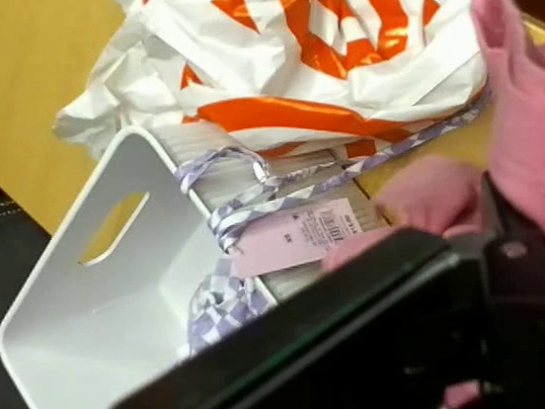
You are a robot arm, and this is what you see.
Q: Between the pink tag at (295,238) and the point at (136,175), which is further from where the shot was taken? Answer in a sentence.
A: The more distant is the point at (136,175).
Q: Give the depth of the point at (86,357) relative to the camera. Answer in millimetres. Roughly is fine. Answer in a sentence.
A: It's roughly 683 mm from the lens.
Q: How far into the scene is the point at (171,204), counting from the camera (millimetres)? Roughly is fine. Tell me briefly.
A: 629 mm or so.
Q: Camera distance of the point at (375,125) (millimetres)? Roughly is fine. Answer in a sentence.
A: It's roughly 480 mm from the lens.
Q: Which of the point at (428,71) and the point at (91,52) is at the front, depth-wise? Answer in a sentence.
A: The point at (428,71) is closer to the camera.
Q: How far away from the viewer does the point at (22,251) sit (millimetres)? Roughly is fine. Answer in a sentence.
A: Its depth is about 913 mm.
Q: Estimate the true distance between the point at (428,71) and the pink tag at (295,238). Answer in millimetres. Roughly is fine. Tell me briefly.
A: Approximately 135 mm.
